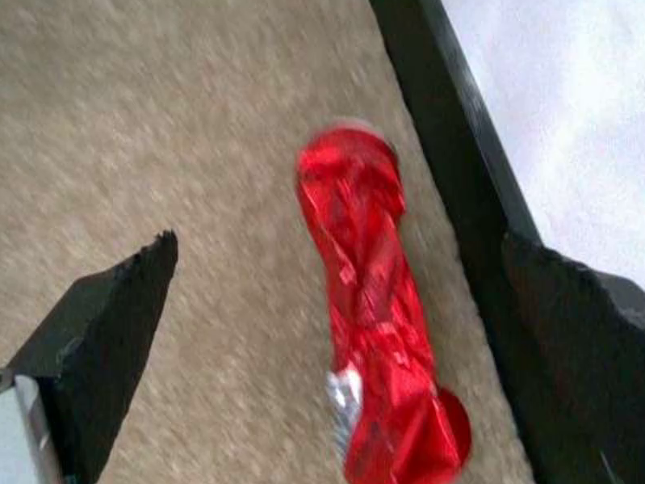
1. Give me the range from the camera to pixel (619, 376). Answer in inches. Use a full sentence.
Pixel (619, 376) is at a depth of 3.2 inches.
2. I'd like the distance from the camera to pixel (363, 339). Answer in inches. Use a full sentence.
As far as I can tell, pixel (363, 339) is 6.5 inches from the camera.
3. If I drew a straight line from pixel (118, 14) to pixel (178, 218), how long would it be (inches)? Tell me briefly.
Straight-line distance, pixel (118, 14) to pixel (178, 218): 4.9 inches.
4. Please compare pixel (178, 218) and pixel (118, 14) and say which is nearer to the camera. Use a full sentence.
Of pixel (118, 14) and pixel (178, 218), the one nearer the lens is pixel (178, 218).
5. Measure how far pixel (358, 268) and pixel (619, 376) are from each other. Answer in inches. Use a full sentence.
The actual distance between pixel (358, 268) and pixel (619, 376) is close to 3.9 inches.
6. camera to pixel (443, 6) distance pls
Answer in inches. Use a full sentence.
Pixel (443, 6) lies at roughly 7.8 inches from the camera.
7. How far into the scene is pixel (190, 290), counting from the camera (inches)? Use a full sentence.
Pixel (190, 290) is at a depth of 8.3 inches.
